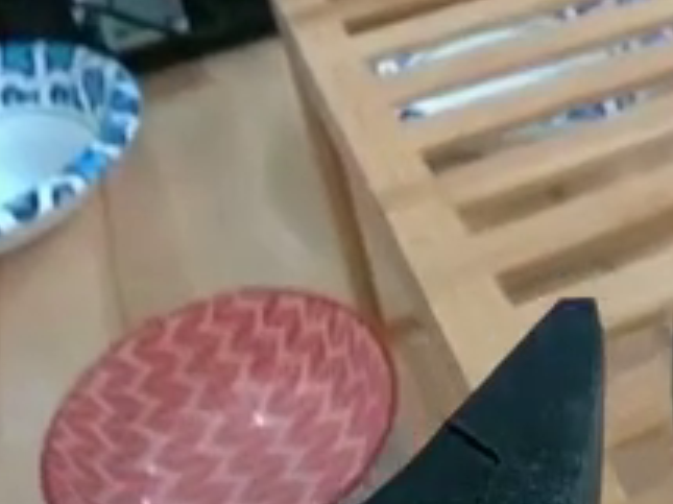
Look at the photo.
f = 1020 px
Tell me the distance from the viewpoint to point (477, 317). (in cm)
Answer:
Somewhere near 22.1 cm.
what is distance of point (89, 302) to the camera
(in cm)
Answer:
About 52.1 cm from the camera.
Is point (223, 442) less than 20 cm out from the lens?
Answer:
no
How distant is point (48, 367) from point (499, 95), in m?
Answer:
0.284 m or so.
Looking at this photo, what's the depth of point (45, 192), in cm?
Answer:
Point (45, 192) sits about 52.7 cm away.
